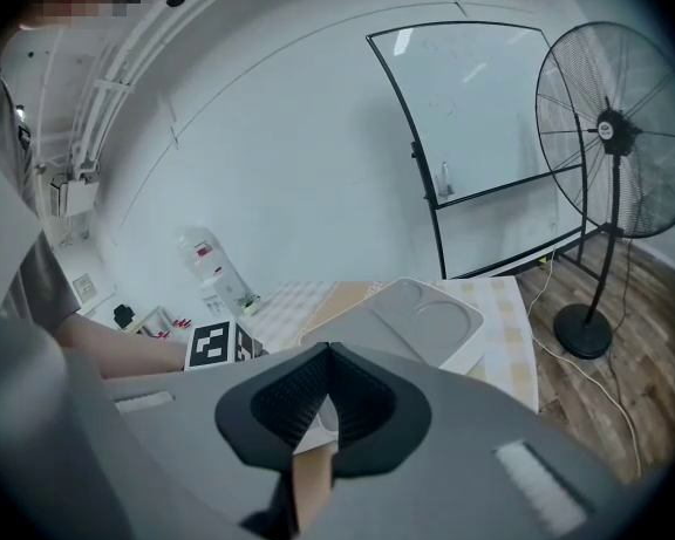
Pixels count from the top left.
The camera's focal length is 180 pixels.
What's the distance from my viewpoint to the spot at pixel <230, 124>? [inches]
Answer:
Somewhere near 34.5 inches.
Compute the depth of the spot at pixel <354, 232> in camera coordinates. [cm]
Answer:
The camera is 112.5 centimetres from the spot at pixel <354, 232>.
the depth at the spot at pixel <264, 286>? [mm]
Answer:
Somewhere near 1460 millimetres.
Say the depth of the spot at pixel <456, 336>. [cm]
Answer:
The camera is 19.3 centimetres from the spot at pixel <456, 336>.
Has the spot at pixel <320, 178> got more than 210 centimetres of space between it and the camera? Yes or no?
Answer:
no
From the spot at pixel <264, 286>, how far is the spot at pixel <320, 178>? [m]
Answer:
Just about 0.991 metres.
